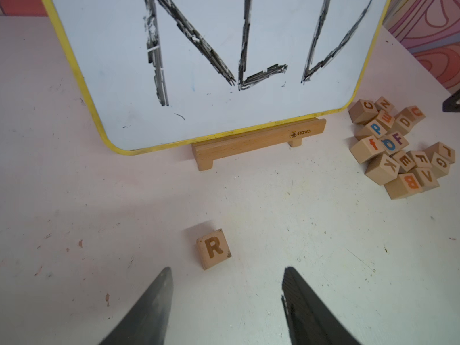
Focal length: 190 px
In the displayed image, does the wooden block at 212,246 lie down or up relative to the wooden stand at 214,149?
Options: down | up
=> down
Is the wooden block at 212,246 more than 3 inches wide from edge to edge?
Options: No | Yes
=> No
